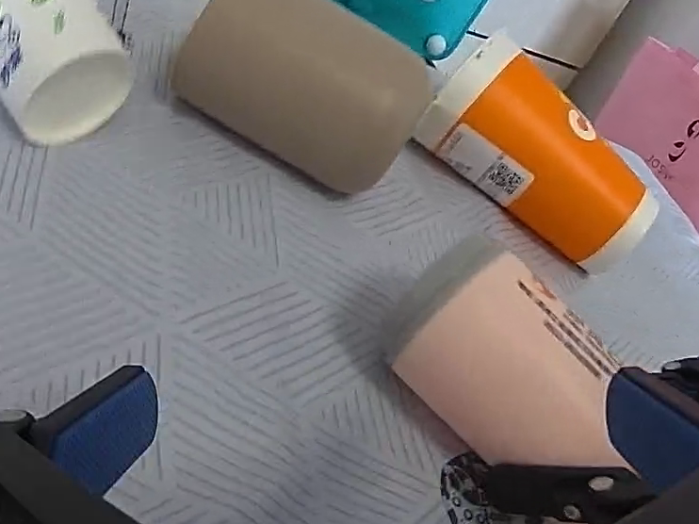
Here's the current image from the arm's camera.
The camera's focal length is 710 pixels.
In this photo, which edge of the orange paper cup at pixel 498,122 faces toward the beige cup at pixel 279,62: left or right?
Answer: Left.
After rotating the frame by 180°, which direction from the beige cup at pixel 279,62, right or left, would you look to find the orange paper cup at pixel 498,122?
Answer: Left.
